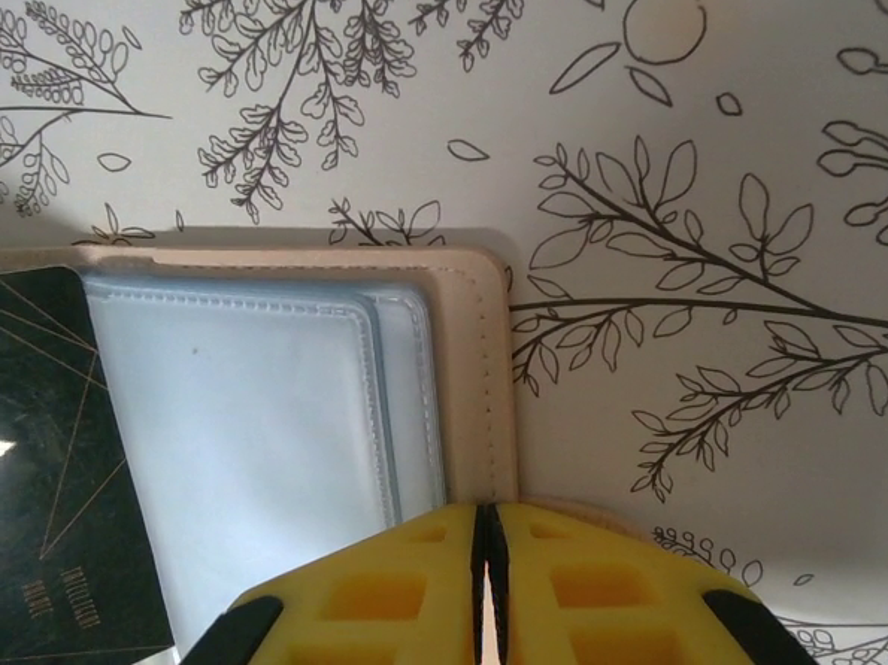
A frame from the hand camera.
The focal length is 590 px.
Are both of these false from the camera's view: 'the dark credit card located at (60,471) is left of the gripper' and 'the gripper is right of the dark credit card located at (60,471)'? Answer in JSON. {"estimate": "no"}
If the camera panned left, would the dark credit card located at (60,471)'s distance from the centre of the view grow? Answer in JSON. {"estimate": "no"}
